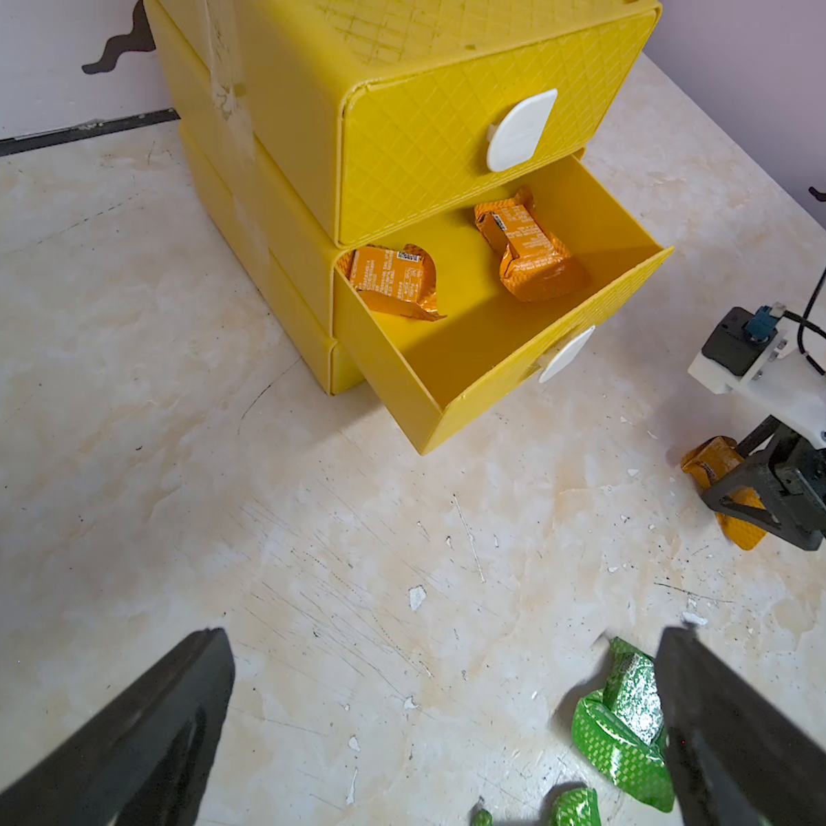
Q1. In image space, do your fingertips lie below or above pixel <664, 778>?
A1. above

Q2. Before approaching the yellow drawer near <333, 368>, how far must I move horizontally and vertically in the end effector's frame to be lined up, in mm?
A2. left: 64 mm and down: 32 mm

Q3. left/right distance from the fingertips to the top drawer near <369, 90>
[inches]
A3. left: 0.8 in

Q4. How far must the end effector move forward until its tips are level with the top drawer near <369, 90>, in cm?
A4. approx. 11.7 cm

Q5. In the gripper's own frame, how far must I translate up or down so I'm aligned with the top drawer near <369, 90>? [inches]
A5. up: 4.1 in

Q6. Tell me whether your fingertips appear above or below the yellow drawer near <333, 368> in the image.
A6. below

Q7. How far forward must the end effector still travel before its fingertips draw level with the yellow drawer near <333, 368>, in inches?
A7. approx. 8.4 in

